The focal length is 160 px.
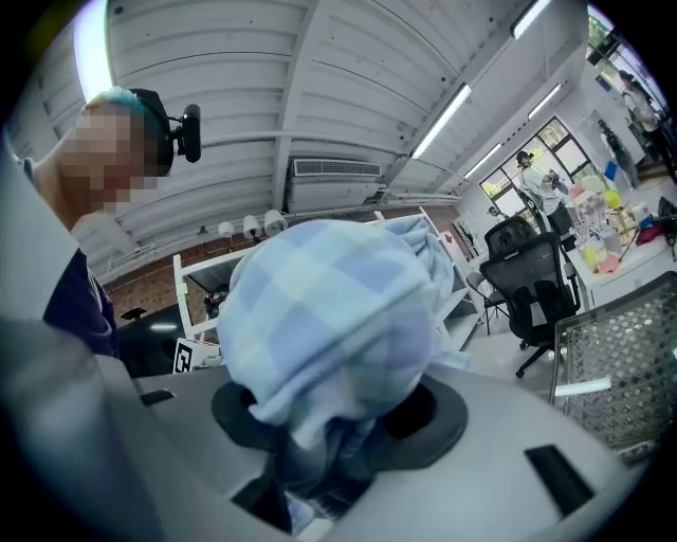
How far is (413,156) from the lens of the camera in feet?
5.585

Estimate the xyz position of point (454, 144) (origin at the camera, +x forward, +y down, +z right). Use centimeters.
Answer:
(221.1, -245.4, 222.1)

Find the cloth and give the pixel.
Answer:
(327,318)

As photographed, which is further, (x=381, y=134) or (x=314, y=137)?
(x=381, y=134)

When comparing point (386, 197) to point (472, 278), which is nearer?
point (472, 278)

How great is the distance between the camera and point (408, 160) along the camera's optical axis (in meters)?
2.008

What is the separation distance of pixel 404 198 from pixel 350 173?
59.93 inches

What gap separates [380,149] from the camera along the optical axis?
190.3cm

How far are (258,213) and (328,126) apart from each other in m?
1.428

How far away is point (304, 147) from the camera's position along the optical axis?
4.843ft

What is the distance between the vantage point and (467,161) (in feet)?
8.186

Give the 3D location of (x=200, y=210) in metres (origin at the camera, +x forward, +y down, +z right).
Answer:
(1.479, -0.726, -1.656)

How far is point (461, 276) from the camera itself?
1932mm

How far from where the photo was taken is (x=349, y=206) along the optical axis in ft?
7.729

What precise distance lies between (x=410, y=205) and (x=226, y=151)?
322.6cm

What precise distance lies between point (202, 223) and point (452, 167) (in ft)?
15.805

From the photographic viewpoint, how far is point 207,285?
1153mm

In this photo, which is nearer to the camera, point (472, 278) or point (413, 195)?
point (472, 278)
